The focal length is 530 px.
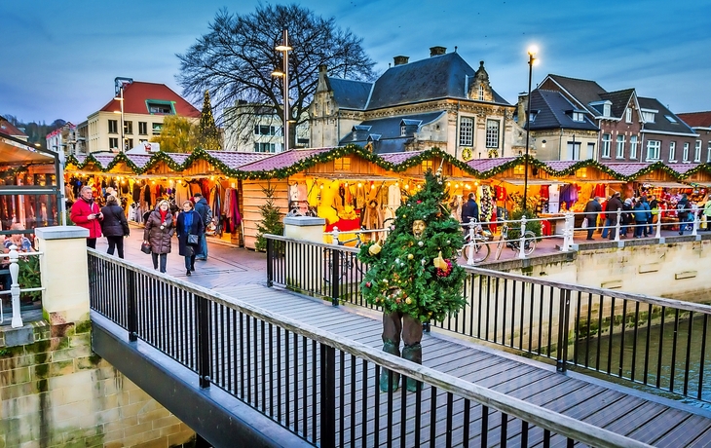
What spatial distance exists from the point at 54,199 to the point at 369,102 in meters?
40.3

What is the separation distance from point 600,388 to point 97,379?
639 cm

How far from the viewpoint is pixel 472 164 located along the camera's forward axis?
826 inches

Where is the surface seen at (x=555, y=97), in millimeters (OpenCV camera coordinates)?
(17340, -10927, 45688)

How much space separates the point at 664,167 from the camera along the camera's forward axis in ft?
76.2

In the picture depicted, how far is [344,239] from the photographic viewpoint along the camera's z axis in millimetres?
15367

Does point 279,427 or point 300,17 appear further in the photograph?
point 300,17

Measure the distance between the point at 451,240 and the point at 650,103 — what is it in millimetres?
56356

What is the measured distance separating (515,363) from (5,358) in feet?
20.5

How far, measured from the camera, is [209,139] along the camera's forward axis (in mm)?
41594

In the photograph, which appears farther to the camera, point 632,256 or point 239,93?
point 239,93

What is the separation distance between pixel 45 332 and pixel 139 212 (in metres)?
16.5

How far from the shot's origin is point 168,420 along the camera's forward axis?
25.9 feet

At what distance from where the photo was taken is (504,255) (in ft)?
48.4

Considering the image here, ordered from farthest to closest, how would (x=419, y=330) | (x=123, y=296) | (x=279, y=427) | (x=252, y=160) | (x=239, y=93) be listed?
1. (x=239, y=93)
2. (x=252, y=160)
3. (x=123, y=296)
4. (x=419, y=330)
5. (x=279, y=427)

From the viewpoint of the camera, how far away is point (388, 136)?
41719 mm

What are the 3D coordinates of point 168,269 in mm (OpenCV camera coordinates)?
(-4250, 1027, 11953)

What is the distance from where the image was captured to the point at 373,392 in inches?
191

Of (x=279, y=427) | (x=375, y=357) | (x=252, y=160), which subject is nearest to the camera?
(x=375, y=357)

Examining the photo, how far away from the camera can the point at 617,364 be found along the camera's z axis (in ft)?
43.9

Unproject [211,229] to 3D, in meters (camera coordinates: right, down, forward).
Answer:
(-4.81, 0.18, 17.67)

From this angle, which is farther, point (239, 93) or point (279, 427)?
point (239, 93)

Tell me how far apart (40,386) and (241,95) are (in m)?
28.7
